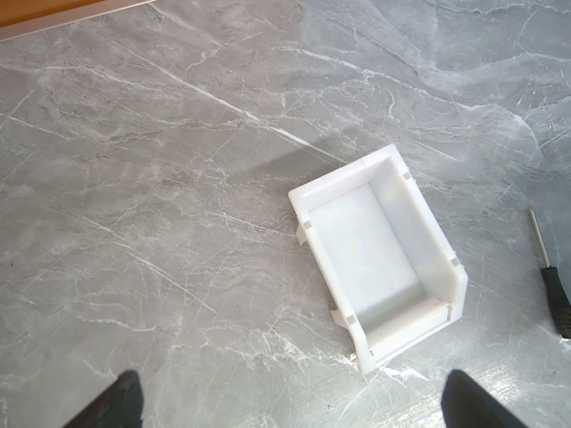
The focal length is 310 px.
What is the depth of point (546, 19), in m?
0.467
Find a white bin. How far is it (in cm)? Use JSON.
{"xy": [362, 247], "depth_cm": 36.7}
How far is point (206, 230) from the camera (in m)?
0.366
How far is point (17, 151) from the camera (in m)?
0.377
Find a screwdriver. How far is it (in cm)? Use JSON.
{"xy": [555, 293], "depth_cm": 35.8}
